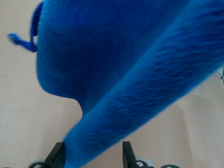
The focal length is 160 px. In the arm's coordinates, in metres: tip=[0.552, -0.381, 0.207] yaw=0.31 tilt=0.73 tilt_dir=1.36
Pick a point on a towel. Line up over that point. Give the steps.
Towel: at (136, 65)
Spot straight below the gripper: (93, 149)
Error right in the image ≈ -0.012 m, after correcting for the viewing angle (in raw pixels, the point is right of the landing spot)
Error up in the image ≈ 0.029 m
Image right, in the arm's axes = (cos(yaw), sin(yaw)) = (cos(0.31), sin(0.31)) = (0.952, 0.305)
Image up, in the arm's axes = (-sin(yaw), cos(yaw)) = (-0.305, 0.952)
Move = error right * image right + error up * image up = -0.012 * (0.952, 0.305) + 0.029 * (-0.305, 0.952) = (-0.020, 0.024) m
Goal = tip + move = (0.552, -0.381) + (-0.020, 0.024) = (0.532, -0.357) m
Distance to move = sqrt((-0.020)^2 + 0.024^2) = 0.031 m
Lined up to begin with (within 0.02 m)? 0.031 >= 0.02, so no
